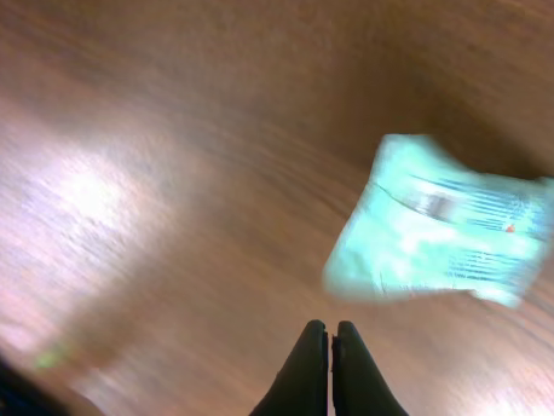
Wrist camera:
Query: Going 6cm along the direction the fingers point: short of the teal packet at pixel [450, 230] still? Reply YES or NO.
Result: YES.
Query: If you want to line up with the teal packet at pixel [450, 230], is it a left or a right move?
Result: Right.
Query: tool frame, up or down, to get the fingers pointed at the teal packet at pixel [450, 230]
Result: Down.
